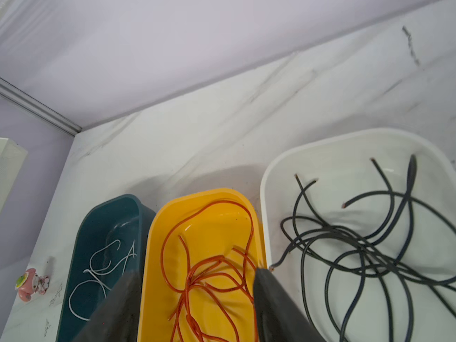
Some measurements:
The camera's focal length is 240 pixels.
The white bin near <265, 180> appears at a camera distance of 278 mm.
Relative to the gripper, the white bin near <265, 180> is on the right.
